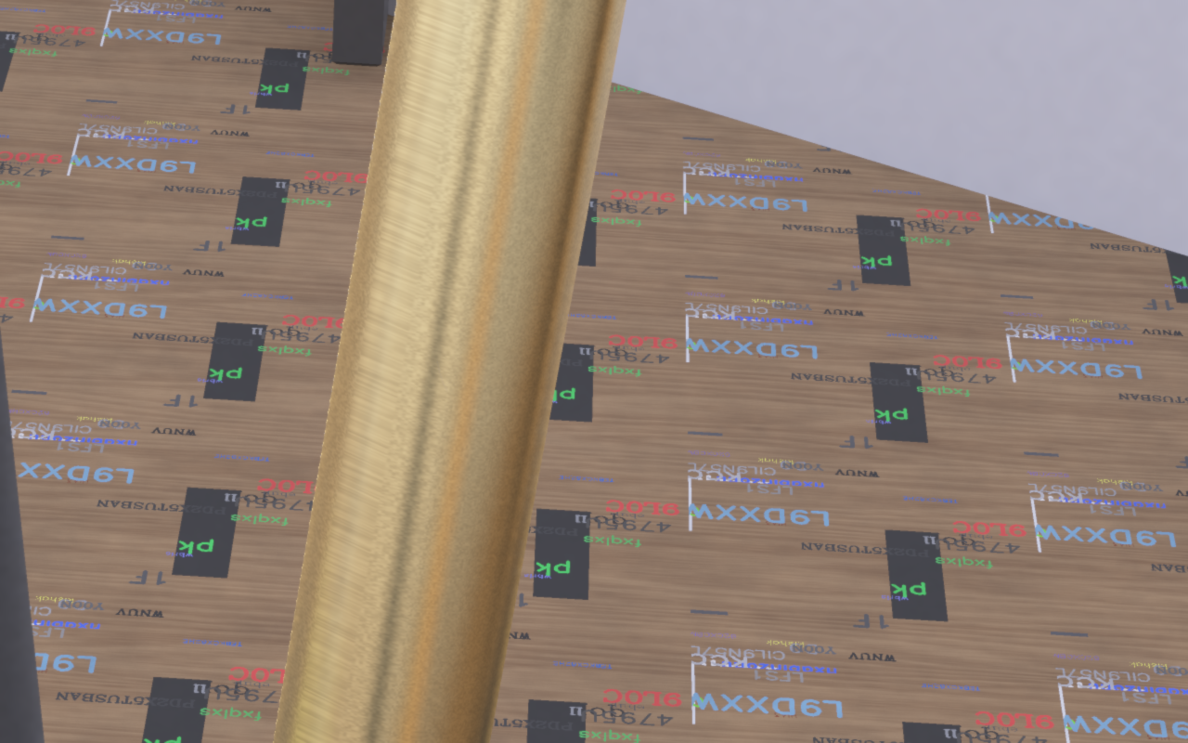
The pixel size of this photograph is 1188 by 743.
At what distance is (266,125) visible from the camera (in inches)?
141.49

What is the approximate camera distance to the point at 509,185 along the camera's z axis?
0.892 metres

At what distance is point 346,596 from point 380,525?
0.019m

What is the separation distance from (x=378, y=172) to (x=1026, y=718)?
2039 millimetres

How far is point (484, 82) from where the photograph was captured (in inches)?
34.83

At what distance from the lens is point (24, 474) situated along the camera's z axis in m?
3.090

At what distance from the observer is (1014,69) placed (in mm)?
3509

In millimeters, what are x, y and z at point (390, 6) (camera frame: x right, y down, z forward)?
(-173, -310, 3793)

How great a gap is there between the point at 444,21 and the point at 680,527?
2.209 m

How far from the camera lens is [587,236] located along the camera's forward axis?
346.0 cm

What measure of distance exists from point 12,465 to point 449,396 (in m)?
0.269

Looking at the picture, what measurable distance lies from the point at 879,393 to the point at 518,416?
2.366 meters

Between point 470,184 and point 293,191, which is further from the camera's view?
point 293,191

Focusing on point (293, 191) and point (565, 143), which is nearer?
point (565, 143)

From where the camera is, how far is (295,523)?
10.024ft

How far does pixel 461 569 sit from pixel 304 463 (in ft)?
7.263

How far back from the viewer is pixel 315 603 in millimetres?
931

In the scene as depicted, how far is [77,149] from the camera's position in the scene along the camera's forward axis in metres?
3.534

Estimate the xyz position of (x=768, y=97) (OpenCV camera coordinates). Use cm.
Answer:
(14.1, -22.3, 363.6)

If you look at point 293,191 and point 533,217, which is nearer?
point 533,217

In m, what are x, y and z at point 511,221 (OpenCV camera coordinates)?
(-0.016, -0.030, 0.895)
